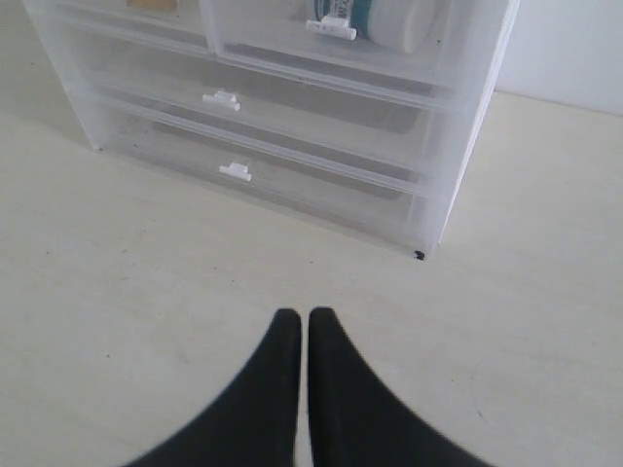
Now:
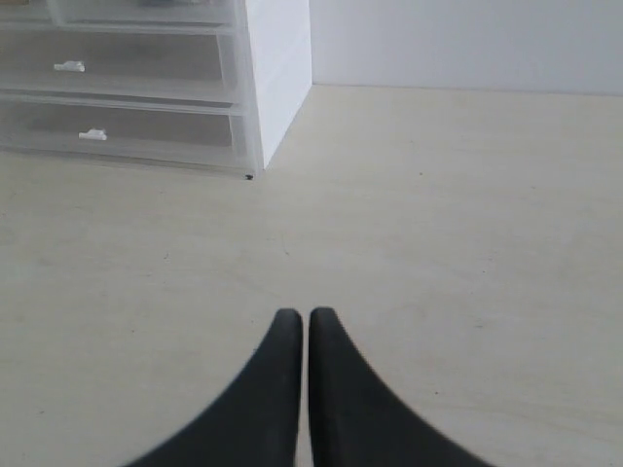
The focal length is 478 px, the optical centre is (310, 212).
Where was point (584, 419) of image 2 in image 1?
out of view
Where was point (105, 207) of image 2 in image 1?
[250, 280]
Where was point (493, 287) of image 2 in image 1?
out of view
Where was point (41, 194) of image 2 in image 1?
[177, 244]
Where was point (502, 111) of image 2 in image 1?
out of view
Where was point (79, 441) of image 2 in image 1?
out of view
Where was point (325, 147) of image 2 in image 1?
[516, 213]
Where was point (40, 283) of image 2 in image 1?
[183, 401]
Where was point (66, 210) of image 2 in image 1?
[206, 278]
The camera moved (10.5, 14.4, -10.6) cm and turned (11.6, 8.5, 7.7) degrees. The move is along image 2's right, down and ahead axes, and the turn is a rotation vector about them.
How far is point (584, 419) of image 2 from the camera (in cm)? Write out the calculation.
Same point in image 1: out of view, so can't triangulate
Estimated depth ≈ 27.6 cm
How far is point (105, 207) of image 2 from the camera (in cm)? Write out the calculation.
Same point in image 1: (250, 280)
Lens distortion: small
With the camera's turn undone = (250, 280) rotated by (-11.6, -8.5, -7.7) degrees = (188, 400)
Shift in y = 400 − 207 = 193 px
Pixels from centre = 400 − 212 = 188 px
Depth = (focal length × move down − pixels from centre × move ahead) / shift = (478 × 14.4 − 188 × (-10.6)) / 193 = (6883.2 − (-1992.8)) / 193 = 8876 / 193 = 46.0 cm
